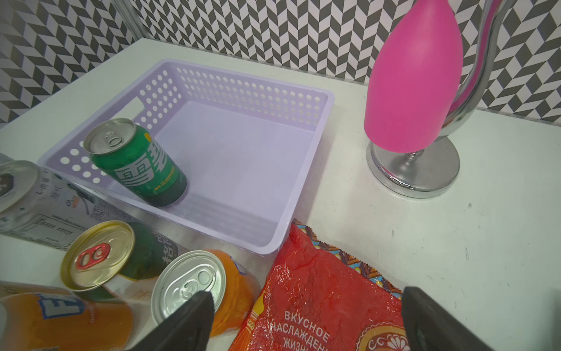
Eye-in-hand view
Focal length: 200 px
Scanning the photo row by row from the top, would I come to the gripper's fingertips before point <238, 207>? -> no
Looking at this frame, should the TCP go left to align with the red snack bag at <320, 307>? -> no
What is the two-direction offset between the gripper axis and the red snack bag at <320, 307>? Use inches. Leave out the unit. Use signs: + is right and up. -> [1.0, -4.4]
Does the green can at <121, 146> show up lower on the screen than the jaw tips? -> no
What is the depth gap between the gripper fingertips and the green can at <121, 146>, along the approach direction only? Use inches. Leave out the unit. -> 5.9
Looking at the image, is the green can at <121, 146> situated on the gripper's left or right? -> left
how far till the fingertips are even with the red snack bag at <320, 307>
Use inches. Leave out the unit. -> 2.6
